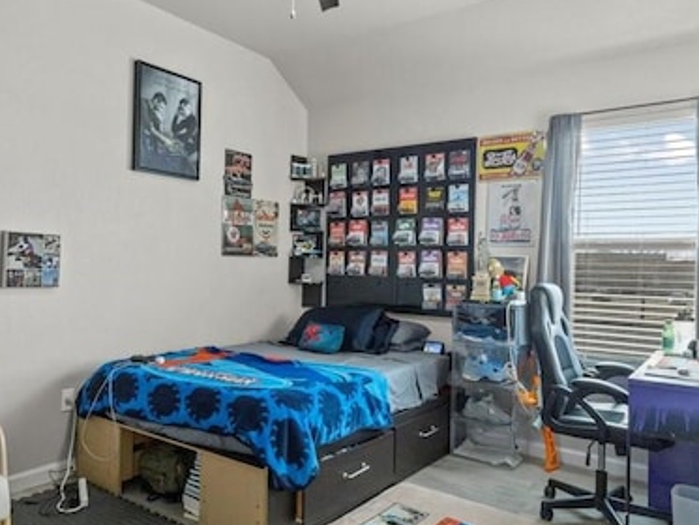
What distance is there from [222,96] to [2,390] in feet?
8.12

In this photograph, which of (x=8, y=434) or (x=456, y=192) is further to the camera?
(x=456, y=192)

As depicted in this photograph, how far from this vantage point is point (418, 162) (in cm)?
445

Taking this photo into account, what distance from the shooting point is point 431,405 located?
149 inches

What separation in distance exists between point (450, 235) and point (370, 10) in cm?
168

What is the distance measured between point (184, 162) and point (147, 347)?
1.28m

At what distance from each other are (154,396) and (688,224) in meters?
3.19

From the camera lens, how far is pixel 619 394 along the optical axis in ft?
9.77

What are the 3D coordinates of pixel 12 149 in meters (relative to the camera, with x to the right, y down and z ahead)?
(-1.82, -0.61, 2.86)

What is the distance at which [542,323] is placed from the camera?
10.3 ft

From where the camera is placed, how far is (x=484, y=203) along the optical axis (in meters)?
4.21

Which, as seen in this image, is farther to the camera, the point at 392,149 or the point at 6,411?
the point at 392,149

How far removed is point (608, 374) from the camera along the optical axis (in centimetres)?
349

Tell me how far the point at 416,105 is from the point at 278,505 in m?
3.15

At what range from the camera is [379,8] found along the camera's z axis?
3.64 metres

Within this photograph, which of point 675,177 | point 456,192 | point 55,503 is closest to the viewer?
point 55,503

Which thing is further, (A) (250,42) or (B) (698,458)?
(A) (250,42)

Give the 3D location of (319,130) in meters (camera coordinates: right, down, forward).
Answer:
(-0.28, -1.16, 4.96)

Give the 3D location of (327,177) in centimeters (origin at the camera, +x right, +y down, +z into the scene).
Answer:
(-21, -74, 489)

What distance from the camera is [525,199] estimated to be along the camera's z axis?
13.3ft

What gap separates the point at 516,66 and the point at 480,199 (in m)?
0.93

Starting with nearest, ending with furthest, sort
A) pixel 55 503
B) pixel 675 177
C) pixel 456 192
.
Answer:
pixel 55 503 < pixel 675 177 < pixel 456 192

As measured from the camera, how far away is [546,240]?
12.7 feet
